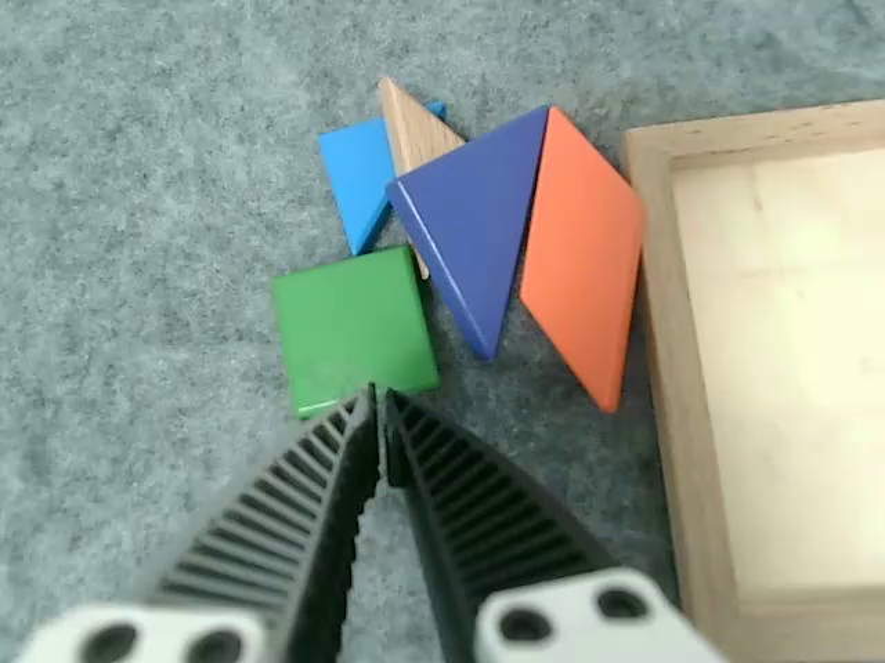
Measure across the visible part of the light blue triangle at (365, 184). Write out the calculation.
Physical span ≈ 2.8 cm
Endpoints: (348, 127), (379, 230)
Span in the image = √((379 − 348)² + (230 − 127)²) = 108 px
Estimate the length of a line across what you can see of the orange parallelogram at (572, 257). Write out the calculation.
Physical span ≈ 2.6 cm
Endpoints: (526, 251), (638, 268)
Span in the image = √((638 − 526)² + (268 − 251)²) = 113 px
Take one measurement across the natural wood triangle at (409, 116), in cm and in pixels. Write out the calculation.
Physical span ≈ 2.1 cm
Endpoints: (390, 77), (431, 159)
Span in the image = √((431 − 390)² + (159 − 77)²) = 92 px
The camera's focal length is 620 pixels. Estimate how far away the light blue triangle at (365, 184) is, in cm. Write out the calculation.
Depth = focal length × physical span ÷ span in the image = 620 × 2.8 ÷ 108 = 16.1 cm
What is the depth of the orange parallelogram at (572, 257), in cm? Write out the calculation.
Depth = focal length × physical span ÷ span in the image = 620 × 2.6 ÷ 113 = 14.3 cm
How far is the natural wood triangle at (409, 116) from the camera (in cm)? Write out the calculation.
Depth = focal length × physical span ÷ span in the image = 620 × 2.1 ÷ 92 = 14.2 cm
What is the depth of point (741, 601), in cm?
13.5
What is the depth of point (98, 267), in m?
0.17
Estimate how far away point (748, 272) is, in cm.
14.9
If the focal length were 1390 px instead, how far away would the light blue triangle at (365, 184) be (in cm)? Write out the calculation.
Depth = focal length × physical span ÷ span in the image = 1390 × 2.8 ÷ 108 = 36.0 cm
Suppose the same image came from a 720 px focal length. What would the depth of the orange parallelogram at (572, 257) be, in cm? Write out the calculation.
Depth = focal length × physical span ÷ span in the image = 720 × 2.6 ÷ 113 = 16.6 cm
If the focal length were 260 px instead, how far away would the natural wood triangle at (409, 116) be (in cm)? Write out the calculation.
Depth = focal length × physical span ÷ span in the image = 260 × 2.1 ÷ 92 = 5.9 cm
